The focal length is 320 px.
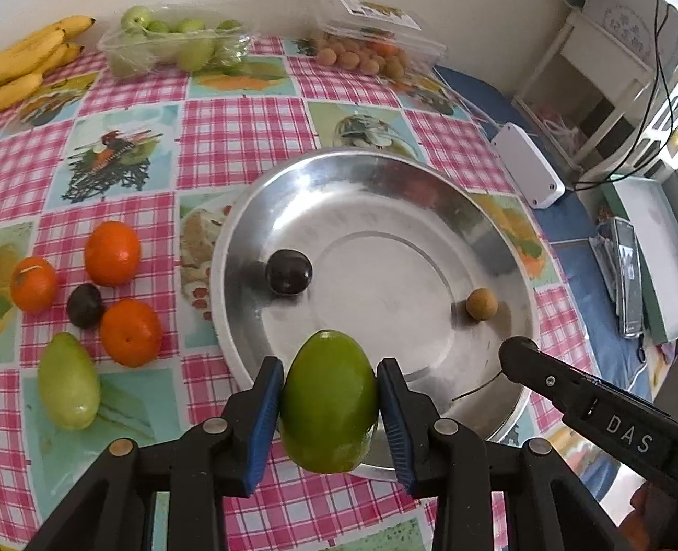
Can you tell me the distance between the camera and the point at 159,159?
0.728ft

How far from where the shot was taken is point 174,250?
0.633ft

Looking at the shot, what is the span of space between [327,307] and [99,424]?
0.162 m

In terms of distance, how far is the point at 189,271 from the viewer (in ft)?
0.624

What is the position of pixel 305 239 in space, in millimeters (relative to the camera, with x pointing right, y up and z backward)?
(-23, 25, -223)

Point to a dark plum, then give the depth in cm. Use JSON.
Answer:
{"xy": [86, 305], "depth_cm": 14.2}

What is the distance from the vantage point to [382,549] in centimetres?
13.8

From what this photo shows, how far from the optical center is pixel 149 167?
21.6 cm

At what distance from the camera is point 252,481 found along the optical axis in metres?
0.063

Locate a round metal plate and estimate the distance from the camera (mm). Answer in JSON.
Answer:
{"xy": [399, 237], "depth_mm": 251}

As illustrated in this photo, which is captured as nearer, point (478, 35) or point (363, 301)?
point (363, 301)

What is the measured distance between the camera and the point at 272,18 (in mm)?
350

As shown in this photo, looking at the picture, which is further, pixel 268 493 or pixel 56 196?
pixel 56 196

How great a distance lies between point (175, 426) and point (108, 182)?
7.55 inches

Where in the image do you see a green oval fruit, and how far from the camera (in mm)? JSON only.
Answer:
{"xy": [329, 402], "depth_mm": 96}

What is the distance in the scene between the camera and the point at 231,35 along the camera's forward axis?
252 millimetres

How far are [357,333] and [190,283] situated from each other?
11.1cm

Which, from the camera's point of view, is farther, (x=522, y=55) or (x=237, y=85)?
(x=522, y=55)

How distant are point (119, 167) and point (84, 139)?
6.7cm

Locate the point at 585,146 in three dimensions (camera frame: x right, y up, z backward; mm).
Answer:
(462, 241, -431)
